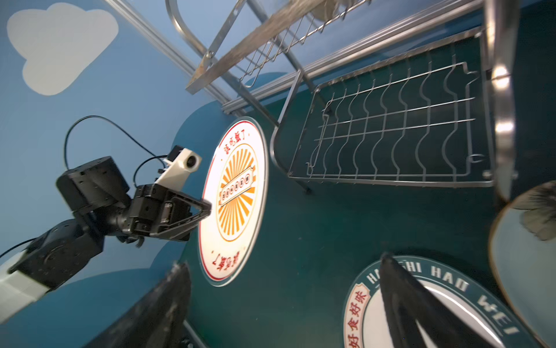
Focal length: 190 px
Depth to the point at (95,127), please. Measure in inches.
Approximately 23.1 inches
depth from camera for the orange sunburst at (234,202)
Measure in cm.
Approximately 23.9 centimetres
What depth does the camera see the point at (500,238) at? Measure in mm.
Approximately 232 millimetres
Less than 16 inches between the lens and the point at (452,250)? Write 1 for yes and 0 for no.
1
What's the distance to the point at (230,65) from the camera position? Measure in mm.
Approximately 198 millimetres
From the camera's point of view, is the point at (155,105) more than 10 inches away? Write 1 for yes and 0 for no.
1
